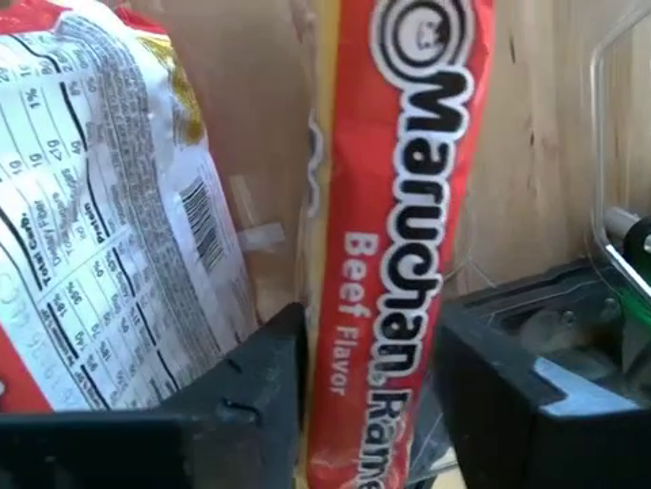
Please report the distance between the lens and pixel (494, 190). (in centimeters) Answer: 19.7 cm
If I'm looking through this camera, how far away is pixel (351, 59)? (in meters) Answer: 0.061 m
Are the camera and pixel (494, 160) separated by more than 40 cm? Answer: Nope
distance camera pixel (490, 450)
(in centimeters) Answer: 7.2 cm
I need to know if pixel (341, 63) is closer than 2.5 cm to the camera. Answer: Nope
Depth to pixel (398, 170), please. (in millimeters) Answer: 67 mm
